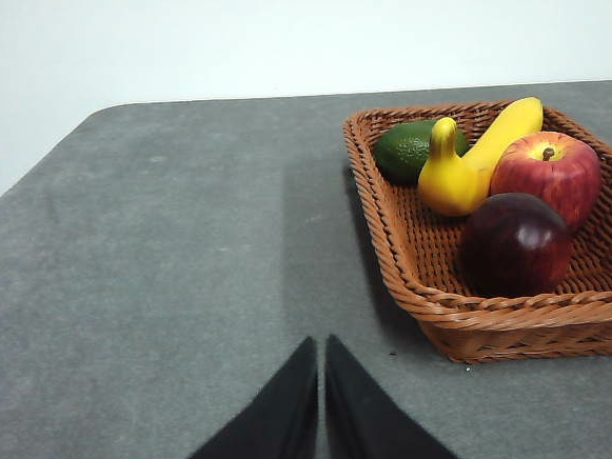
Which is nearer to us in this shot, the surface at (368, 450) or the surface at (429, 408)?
the surface at (368, 450)

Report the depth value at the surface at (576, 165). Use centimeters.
30.8 centimetres

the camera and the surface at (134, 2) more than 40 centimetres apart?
yes

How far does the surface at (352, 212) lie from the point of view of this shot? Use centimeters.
41.8 centimetres

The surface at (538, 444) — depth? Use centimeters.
22.4 centimetres

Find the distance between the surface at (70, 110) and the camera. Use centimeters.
71.2 centimetres

